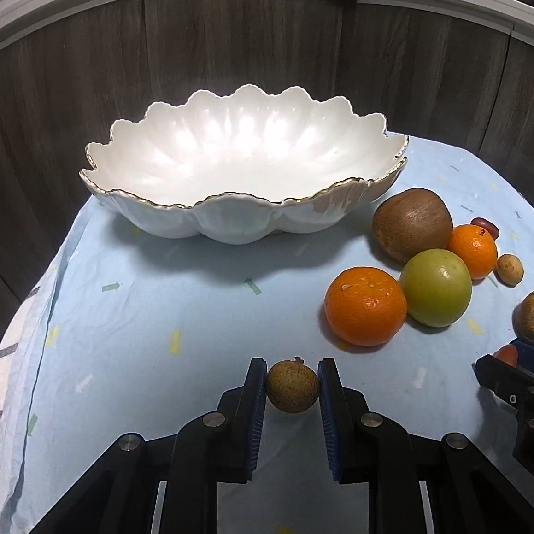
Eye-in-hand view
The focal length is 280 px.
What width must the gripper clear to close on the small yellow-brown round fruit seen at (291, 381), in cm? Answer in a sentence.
The physical width of the small yellow-brown round fruit seen at (291, 381) comes out to 2 cm.
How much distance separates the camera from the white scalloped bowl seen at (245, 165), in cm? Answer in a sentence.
In camera coordinates, the white scalloped bowl seen at (245, 165) has a depth of 28 cm.
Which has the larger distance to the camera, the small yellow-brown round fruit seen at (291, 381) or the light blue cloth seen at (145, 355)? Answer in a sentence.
Looking at the small yellow-brown round fruit seen at (291, 381) and the light blue cloth seen at (145, 355), the one further back is the light blue cloth.
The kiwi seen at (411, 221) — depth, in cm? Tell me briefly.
The depth of the kiwi seen at (411, 221) is 17 cm.
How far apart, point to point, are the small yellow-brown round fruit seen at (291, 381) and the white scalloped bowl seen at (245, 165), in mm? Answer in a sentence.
Going straight from the small yellow-brown round fruit seen at (291, 381) to the white scalloped bowl seen at (245, 165) covers 246 mm.
